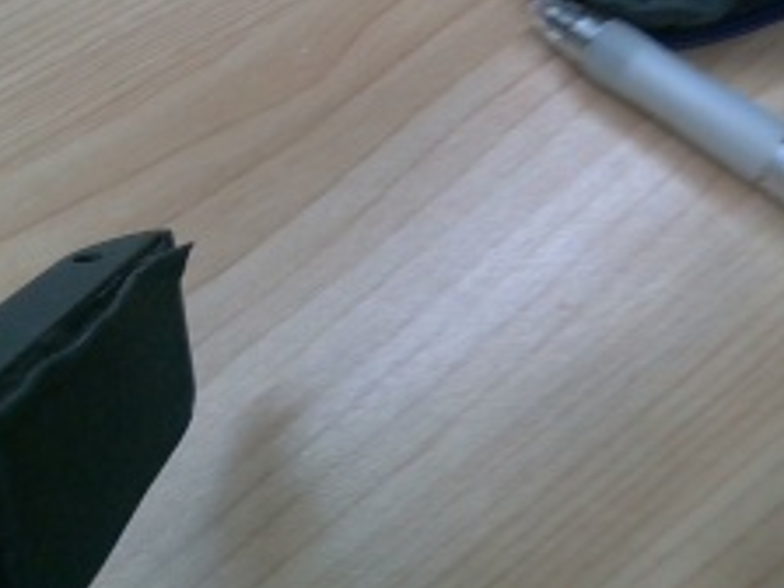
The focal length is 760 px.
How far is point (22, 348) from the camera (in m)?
0.068
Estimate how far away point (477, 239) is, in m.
0.133
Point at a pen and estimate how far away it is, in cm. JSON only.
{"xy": [715, 120], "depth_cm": 13.6}
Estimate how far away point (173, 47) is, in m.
0.148
